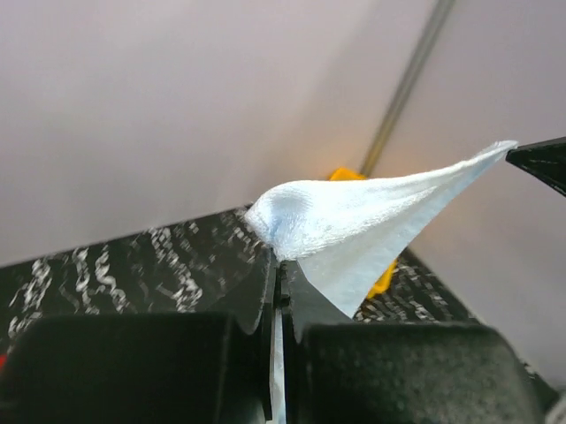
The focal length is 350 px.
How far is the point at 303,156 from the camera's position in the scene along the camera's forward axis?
3.022ft

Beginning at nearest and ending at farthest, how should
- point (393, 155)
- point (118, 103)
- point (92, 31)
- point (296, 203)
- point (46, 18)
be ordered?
point (296, 203), point (46, 18), point (92, 31), point (118, 103), point (393, 155)

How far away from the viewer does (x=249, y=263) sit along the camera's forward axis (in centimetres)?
79.7

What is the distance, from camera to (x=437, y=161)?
0.899 m

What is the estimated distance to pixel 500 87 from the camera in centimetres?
73.1

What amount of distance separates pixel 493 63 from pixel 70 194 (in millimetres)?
898

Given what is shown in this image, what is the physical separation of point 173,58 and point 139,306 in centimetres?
46.0

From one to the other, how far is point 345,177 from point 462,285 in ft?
1.417

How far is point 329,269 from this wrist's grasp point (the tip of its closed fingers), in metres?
0.027

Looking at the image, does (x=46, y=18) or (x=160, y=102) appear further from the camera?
(x=160, y=102)

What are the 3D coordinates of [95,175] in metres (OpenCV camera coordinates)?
(-0.349, -0.074, 0.635)

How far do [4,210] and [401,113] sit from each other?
0.926m

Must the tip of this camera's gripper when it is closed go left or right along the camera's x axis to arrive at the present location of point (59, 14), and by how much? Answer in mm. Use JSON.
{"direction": "left", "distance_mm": 292}

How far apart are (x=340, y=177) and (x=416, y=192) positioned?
0.882m

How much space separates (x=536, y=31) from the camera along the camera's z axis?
25.78 inches

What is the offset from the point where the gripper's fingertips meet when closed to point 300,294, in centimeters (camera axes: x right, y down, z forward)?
(0.6, 0.2, -5.5)

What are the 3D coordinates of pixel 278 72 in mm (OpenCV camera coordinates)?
(-12, -286, 690)

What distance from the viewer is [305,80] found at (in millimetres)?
742

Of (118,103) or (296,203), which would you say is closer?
(296,203)

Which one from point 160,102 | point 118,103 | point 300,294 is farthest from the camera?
point 160,102

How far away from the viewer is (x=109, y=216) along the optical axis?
721 mm

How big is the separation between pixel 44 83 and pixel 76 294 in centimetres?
38.4

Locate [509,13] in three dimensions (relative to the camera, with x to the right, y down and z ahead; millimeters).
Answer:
(450, -403, 681)

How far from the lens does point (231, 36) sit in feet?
1.930

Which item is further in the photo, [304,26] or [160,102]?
[304,26]

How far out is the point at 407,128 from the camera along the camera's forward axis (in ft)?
3.110

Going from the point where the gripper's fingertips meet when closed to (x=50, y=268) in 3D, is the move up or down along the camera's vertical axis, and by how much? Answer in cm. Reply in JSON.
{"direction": "down", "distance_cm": 8.6}
